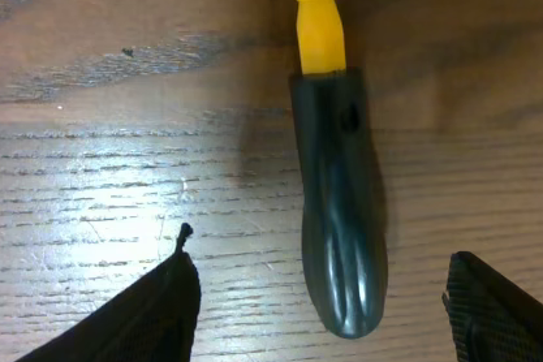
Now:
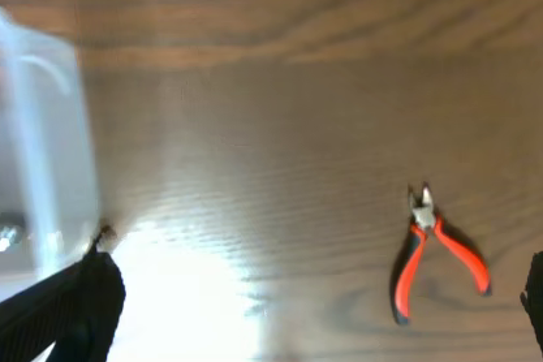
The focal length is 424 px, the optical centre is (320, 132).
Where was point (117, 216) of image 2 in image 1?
out of view
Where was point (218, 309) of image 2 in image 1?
out of view
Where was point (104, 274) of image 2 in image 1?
on the gripper
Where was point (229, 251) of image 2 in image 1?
out of view
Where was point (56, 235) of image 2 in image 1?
out of view
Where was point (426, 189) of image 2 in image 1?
out of view
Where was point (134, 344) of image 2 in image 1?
out of view
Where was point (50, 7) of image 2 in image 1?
out of view
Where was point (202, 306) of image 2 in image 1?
out of view
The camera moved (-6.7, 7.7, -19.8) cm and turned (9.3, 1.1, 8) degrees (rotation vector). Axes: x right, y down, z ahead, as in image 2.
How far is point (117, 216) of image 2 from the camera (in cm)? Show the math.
In image 1: out of view, so can't triangulate
Estimated depth ≈ 30.0 cm
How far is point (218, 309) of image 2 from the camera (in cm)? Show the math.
In image 1: out of view, so can't triangulate
Estimated depth ≈ 31.8 cm
